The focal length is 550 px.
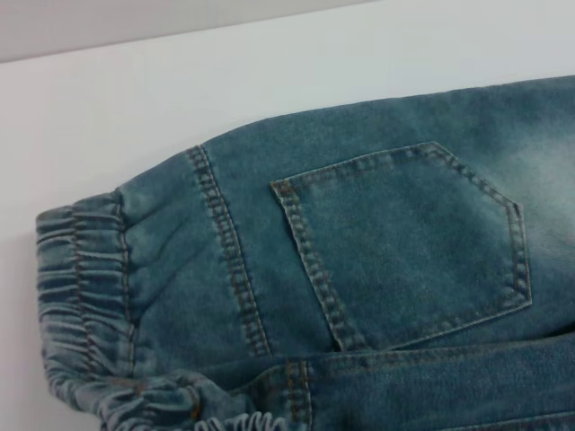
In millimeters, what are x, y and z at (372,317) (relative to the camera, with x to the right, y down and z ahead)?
(46, 50, 277)

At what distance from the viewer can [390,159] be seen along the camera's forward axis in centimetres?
33.2

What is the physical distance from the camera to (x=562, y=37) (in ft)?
1.348

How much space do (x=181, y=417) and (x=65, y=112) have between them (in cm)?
20.8

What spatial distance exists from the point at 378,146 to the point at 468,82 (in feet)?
0.308

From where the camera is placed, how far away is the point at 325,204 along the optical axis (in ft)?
1.026

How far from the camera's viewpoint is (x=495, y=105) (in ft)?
1.192

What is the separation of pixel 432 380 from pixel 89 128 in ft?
0.792

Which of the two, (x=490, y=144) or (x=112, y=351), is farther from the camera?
(x=490, y=144)

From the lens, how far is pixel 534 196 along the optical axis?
326 millimetres

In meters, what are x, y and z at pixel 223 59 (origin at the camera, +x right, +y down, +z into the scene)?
(-0.040, -0.109, 0.376)

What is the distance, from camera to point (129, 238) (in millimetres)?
282

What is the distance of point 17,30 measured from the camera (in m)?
0.347

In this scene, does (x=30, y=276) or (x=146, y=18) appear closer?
(x=30, y=276)

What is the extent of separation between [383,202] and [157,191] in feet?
0.418

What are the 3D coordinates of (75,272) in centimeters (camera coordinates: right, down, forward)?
(-10.1, 2.6, 26.8)

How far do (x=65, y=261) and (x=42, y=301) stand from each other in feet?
0.069

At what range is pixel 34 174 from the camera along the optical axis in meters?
0.315

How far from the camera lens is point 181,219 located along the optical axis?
0.962 feet

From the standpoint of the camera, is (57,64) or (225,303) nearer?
(225,303)

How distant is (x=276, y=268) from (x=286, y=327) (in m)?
0.032
